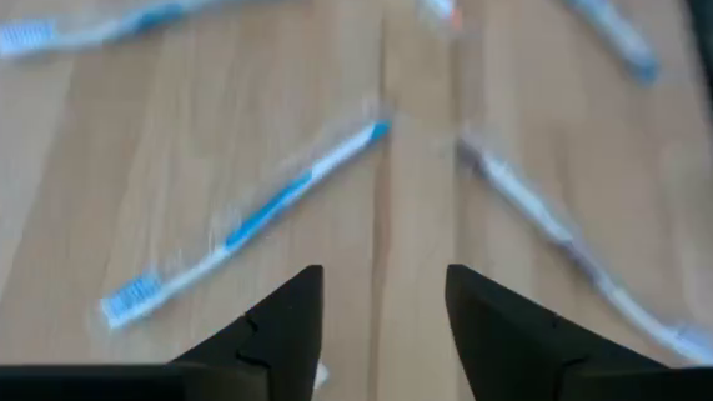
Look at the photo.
Can you tell me which is farther away, point x=320, y=200 or point x=560, y=30? Reply in plain English. Answer: Between point x=560, y=30 and point x=320, y=200, the one that lies farther from the camera is point x=560, y=30.
What's the distance from my viewpoint to point x=312, y=49? Reply in plain English. Answer: The camera depth at point x=312, y=49 is 261 millimeters.
How much is the distance from point x=560, y=30 to point x=320, y=200? Reply in plain English. Answer: A straight line from point x=560, y=30 to point x=320, y=200 would be 213 millimeters long.
How far away from the viewer does point x=471, y=310 sit? Reply in plain English. Answer: The range from the camera to point x=471, y=310 is 89 millimeters.
Tell me the distance between the camera and point x=59, y=332. Reply in plain English. Answer: The estimated depth of point x=59, y=332 from the camera is 191 millimeters.
dist point x=312, y=49 to point x=471, y=310? Reply in plain English. Answer: From point x=312, y=49 to point x=471, y=310 it is 217 millimeters.
Let me know the depth of point x=664, y=193. Reply in plain English. Answer: Along the camera's viewing axis, point x=664, y=193 is 257 millimeters out.
